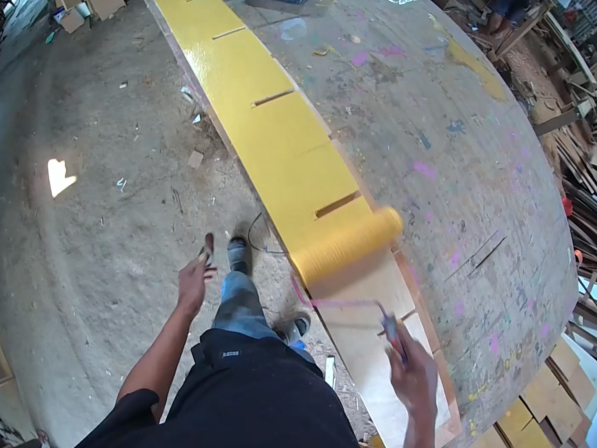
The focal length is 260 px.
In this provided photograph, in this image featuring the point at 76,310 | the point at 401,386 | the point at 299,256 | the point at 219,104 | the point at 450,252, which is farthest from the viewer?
the point at 76,310

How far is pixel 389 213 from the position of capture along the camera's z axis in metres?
0.50

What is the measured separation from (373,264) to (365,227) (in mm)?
94

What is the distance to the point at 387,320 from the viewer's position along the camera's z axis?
0.43 metres

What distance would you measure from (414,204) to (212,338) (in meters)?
0.58

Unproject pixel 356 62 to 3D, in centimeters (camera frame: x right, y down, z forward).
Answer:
(18.7, -47.9, 65.9)

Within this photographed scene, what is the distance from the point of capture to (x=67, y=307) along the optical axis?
3.742 feet

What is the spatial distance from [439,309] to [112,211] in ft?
5.54

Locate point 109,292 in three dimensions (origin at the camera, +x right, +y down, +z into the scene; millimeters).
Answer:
(-1123, 404, 1222)

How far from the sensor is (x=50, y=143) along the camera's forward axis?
4.145 ft

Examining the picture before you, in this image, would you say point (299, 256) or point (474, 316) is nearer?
point (299, 256)

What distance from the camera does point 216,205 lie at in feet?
4.52

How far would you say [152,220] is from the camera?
4.378 feet

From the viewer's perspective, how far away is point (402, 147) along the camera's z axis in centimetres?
63.5

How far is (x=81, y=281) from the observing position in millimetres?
1195

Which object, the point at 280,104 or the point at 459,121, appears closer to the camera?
the point at 280,104

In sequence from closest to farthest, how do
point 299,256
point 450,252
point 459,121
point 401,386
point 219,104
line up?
point 401,386 → point 299,256 → point 219,104 → point 450,252 → point 459,121

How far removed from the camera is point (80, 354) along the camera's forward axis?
3.564 feet

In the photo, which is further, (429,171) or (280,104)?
(429,171)

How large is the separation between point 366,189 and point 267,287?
3.030 feet

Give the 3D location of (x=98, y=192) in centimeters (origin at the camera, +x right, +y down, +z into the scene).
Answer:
(-126.5, -22.2, 130.2)

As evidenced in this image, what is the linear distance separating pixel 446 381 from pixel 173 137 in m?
1.73

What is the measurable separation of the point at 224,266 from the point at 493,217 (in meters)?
1.23
